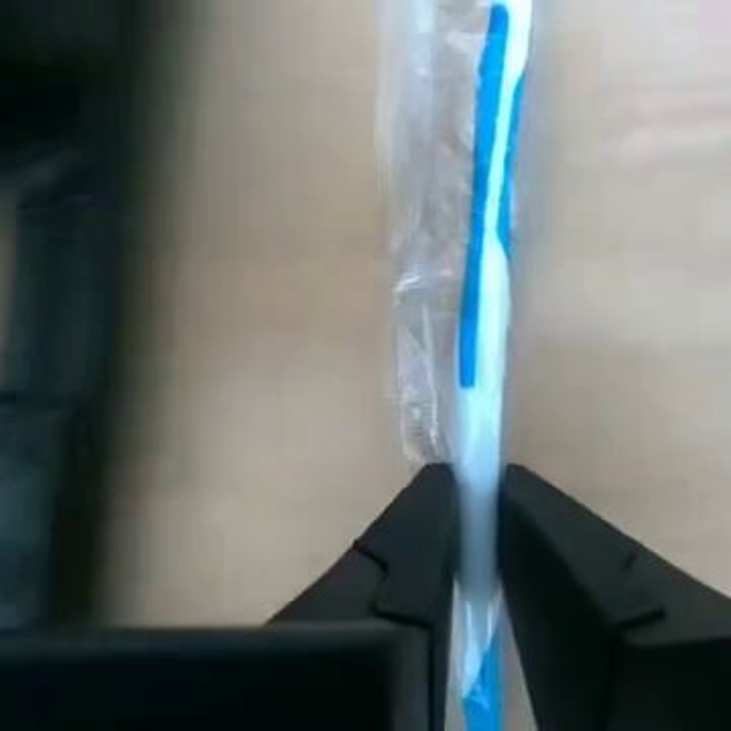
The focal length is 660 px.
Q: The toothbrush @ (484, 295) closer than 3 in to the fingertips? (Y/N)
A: Y.
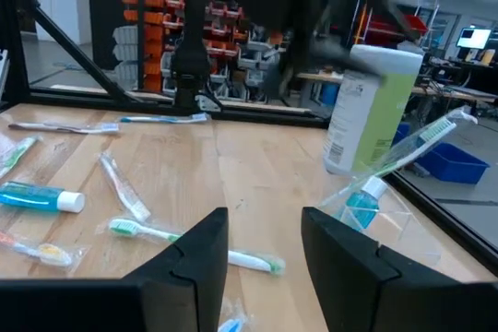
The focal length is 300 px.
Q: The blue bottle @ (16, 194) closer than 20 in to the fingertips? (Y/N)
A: Y.
